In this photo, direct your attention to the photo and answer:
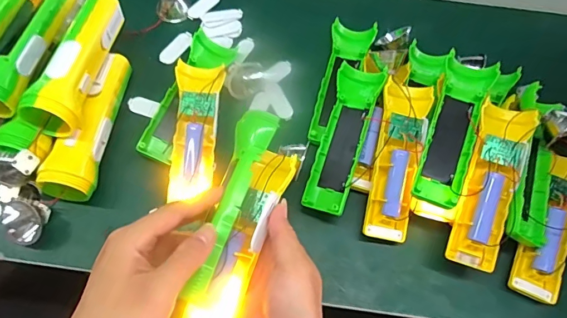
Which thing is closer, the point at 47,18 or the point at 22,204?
the point at 22,204

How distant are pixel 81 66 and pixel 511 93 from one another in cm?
45.4

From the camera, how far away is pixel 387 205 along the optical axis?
39.8 cm

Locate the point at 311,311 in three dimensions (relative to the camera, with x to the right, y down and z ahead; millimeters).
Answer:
(20, 106, 288)

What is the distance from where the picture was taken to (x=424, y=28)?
0.520m

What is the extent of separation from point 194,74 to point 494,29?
14.71 inches

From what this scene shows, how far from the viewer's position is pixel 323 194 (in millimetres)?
416

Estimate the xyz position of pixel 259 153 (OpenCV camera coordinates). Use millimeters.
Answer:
(-20, -4, 338)

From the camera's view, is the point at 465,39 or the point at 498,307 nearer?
the point at 498,307

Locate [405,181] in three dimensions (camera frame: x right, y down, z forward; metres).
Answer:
(0.118, 0.022, 0.402)

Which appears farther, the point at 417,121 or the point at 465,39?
the point at 465,39

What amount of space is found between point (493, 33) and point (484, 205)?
256 millimetres

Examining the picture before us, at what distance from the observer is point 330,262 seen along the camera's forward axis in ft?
1.332

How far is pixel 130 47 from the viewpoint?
0.522m

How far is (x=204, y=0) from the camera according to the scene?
0.532 metres

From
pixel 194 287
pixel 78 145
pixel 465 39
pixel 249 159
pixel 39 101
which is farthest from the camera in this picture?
pixel 465 39

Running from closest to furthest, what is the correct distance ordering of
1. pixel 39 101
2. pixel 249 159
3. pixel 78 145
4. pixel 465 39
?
1. pixel 249 159
2. pixel 39 101
3. pixel 78 145
4. pixel 465 39

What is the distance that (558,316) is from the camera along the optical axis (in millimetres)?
400

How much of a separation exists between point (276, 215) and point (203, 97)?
0.171m

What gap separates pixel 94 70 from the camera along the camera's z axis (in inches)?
17.12

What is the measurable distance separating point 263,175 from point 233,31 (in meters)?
0.248

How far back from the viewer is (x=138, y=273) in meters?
0.265

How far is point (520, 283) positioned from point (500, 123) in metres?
0.154
